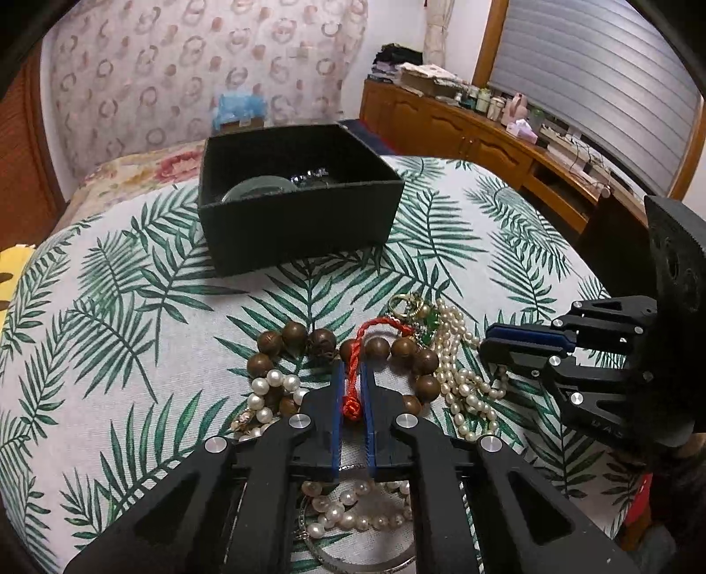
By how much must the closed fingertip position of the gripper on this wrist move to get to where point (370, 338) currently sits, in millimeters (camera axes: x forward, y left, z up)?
(9, -9, 15)

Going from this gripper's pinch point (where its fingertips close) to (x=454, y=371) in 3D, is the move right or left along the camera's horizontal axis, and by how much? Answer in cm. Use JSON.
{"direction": "right", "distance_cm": 5.8}

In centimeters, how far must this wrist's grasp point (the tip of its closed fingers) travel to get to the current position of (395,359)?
2.8

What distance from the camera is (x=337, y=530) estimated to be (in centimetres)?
8.9

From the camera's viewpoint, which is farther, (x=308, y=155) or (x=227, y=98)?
(x=227, y=98)

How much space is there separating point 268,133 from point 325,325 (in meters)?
0.18

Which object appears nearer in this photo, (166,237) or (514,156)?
(166,237)

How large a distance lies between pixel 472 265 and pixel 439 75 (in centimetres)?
169.1

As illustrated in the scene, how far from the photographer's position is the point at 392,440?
0.243ft

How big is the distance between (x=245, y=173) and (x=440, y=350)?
0.22 metres

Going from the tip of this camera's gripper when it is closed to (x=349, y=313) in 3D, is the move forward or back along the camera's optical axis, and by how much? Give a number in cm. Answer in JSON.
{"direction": "forward", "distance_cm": 3.2}

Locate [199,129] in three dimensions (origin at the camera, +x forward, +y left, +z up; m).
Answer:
(1.391, 1.073, 1.196)

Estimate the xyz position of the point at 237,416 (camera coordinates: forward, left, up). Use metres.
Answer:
(0.107, 0.052, -0.053)

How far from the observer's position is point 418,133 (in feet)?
4.73

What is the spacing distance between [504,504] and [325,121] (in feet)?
7.45

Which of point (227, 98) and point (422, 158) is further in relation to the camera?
point (227, 98)

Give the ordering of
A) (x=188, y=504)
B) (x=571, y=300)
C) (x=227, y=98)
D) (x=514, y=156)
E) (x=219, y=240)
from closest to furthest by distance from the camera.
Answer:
(x=188, y=504) → (x=219, y=240) → (x=571, y=300) → (x=514, y=156) → (x=227, y=98)

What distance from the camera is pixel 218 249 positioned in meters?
0.14

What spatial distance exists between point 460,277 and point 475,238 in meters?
0.07

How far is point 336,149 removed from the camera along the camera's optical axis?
0.760ft

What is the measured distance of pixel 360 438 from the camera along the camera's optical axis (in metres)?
0.12

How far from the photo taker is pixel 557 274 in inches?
9.06

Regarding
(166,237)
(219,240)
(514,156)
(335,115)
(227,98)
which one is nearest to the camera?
(219,240)

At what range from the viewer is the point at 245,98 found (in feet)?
4.53

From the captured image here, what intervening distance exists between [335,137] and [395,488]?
0.904ft

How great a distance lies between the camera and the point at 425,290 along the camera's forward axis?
0.18 metres

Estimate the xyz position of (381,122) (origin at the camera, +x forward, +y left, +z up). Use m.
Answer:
(1.698, -0.216, 1.321)
